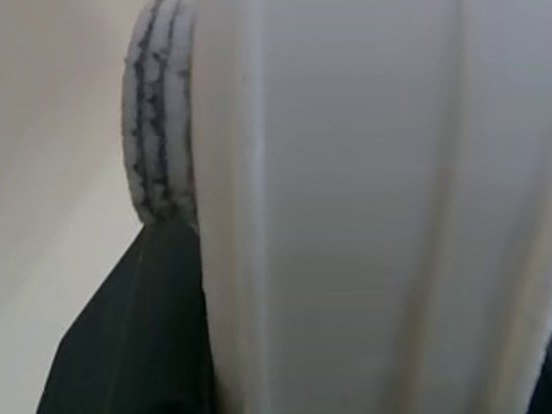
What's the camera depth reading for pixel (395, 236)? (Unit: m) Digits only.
0.052
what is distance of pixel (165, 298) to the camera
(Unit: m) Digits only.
0.068
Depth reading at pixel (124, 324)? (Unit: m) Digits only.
0.065
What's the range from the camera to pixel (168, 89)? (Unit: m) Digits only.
0.063
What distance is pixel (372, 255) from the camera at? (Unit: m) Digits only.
0.053
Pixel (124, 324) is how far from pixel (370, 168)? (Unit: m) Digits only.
0.028
